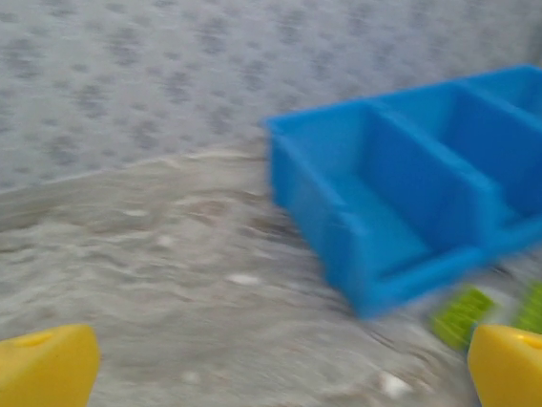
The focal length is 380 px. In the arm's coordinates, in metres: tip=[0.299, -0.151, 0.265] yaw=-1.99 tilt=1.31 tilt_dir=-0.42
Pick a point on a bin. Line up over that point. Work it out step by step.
Bin: pixel (320, 195)
Where the gripper would land: below the picture
Error right in the picture ≈ 0.039 m
Error up in the picture ≈ 0.232 m
Picture right, in the arm's axes = (cos(yaw), sin(yaw)) = (cos(-1.99), sin(-1.99)) = (-0.407, -0.913)
Picture up, in the arm's axes = (-sin(yaw), cos(yaw)) = (0.913, -0.407)
Move = error right · picture right + error up · picture up = 0.039 · (-0.407, -0.913) + 0.232 · (0.913, -0.407) = (0.196, -0.130) m
Goal = tip + move = (0.299, -0.151) + (0.196, -0.130) = (0.495, -0.281) m
Distance to move = √(0.196² + (-0.130)²) = 0.235 m
Lined up before the move (within 0.02 m)? 0.235 ≥ 0.02, so no
